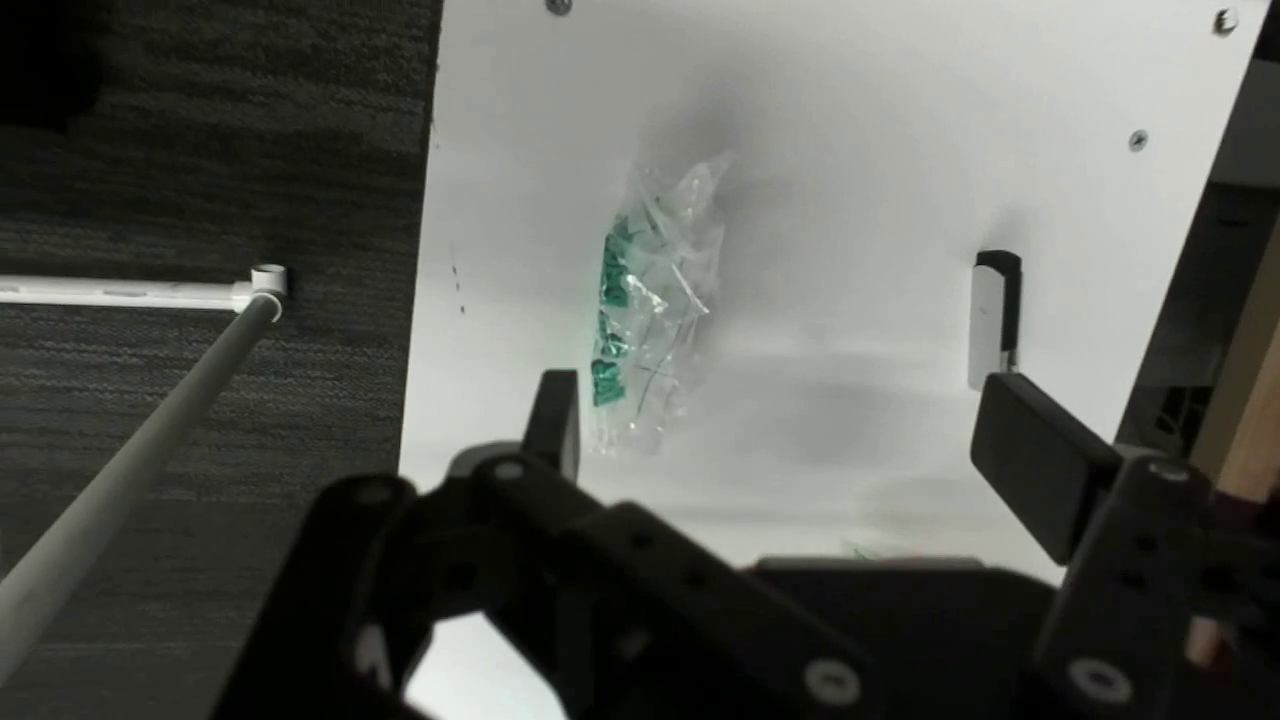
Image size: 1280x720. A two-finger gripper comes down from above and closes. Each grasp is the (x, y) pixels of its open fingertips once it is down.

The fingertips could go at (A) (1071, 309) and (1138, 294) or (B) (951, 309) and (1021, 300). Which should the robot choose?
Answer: B

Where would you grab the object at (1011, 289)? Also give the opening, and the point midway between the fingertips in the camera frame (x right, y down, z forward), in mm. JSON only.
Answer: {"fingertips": [[943, 312], [1028, 303]], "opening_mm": 37, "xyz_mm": [130, -21, 278]}

